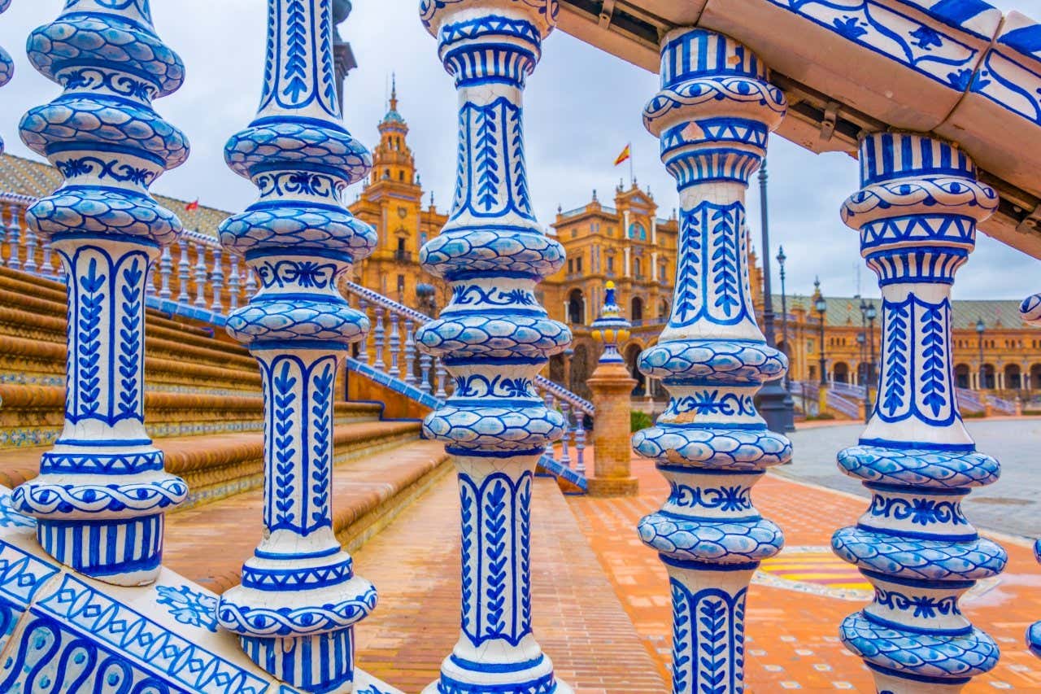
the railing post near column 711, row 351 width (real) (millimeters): 118
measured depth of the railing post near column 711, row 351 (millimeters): 677
